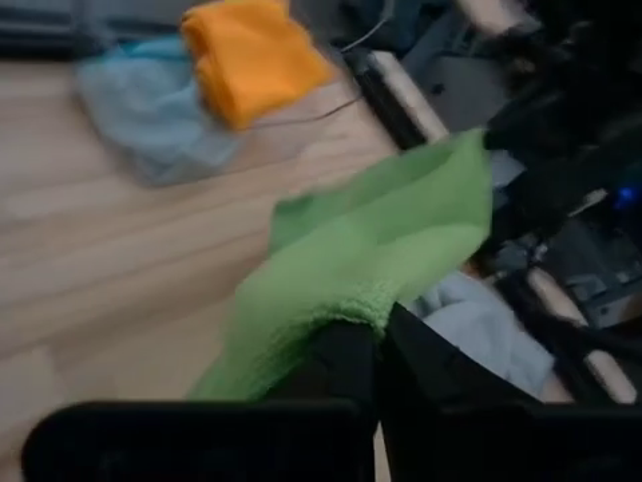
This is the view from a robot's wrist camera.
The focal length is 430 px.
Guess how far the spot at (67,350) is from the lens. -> 30.2 centimeters.
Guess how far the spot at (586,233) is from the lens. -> 266.6 centimeters.
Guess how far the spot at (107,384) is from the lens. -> 30.5 centimeters.
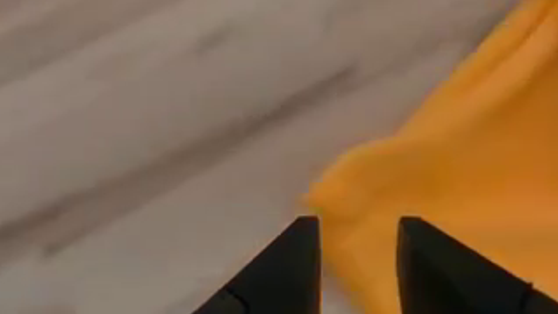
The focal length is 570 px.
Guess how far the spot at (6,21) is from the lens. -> 23.7 centimeters.
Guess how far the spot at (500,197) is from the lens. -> 25.1 centimeters.
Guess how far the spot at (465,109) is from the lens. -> 24.7 centimeters.
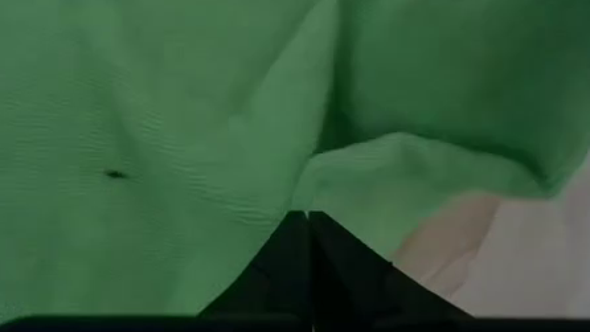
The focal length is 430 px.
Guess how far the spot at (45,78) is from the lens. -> 17.3 centimeters.
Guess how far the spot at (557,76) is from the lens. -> 14.2 centimeters.
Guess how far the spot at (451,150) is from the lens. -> 17.2 centimeters.
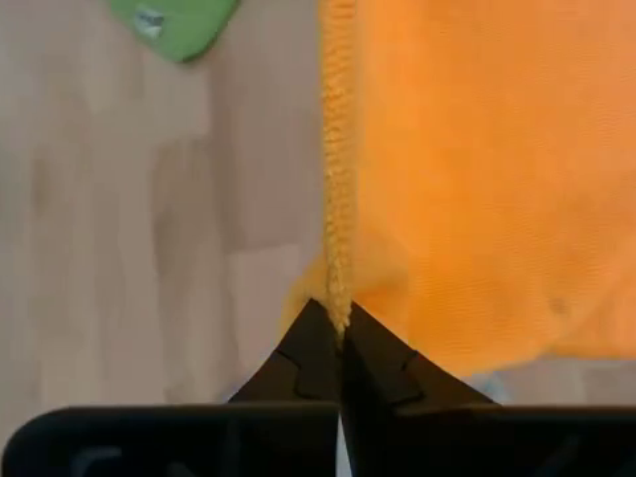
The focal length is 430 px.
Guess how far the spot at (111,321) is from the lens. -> 26.7 centimeters.
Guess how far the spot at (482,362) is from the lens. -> 19.8 centimeters.
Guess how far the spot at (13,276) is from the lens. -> 28.3 centimeters.
